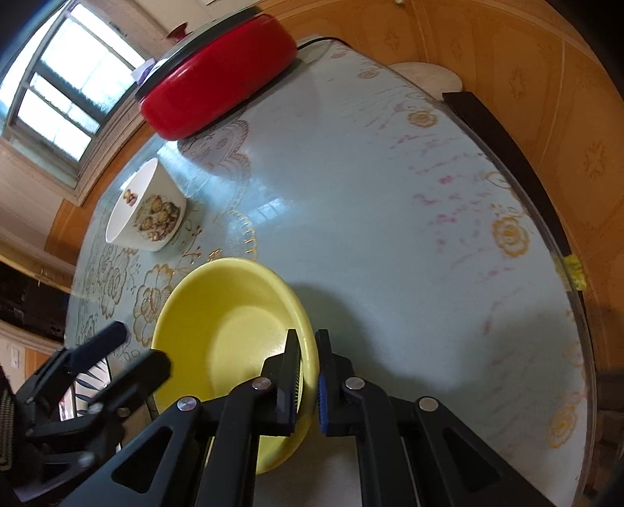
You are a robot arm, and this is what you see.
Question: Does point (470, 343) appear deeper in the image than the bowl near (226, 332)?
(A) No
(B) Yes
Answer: A

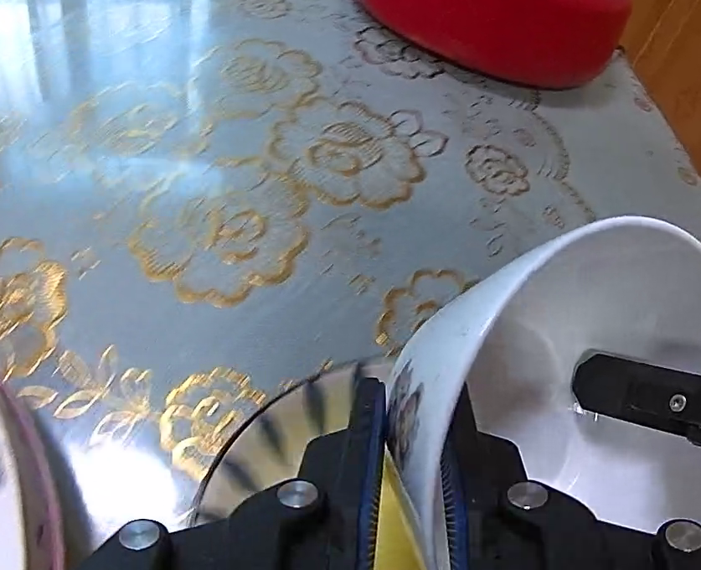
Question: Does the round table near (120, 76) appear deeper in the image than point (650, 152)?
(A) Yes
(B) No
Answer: B

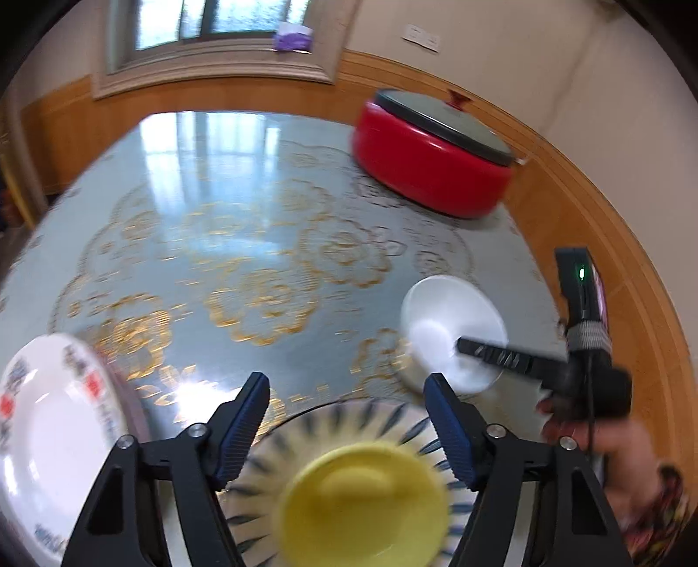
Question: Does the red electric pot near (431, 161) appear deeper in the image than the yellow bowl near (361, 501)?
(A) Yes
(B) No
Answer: A

